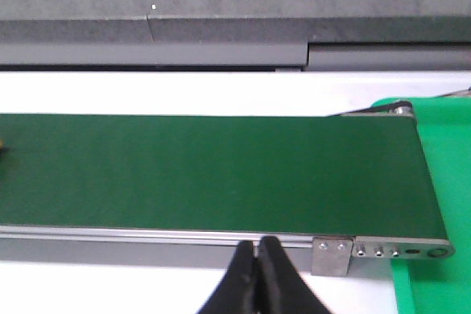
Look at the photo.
How far do the arm's fingertips sit from the green tray at (467, 219)?

Around 0.36 m

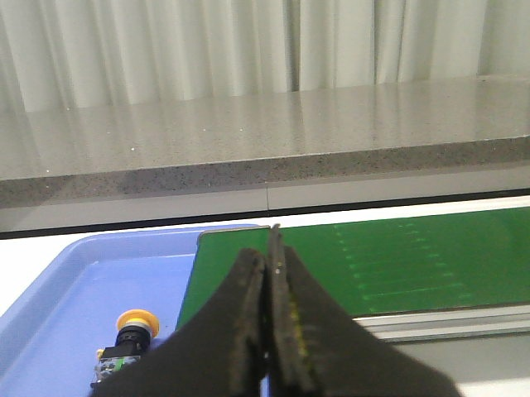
How far do the arm's fingertips sit from the blue tray at (58, 298)?

Around 0.39 m

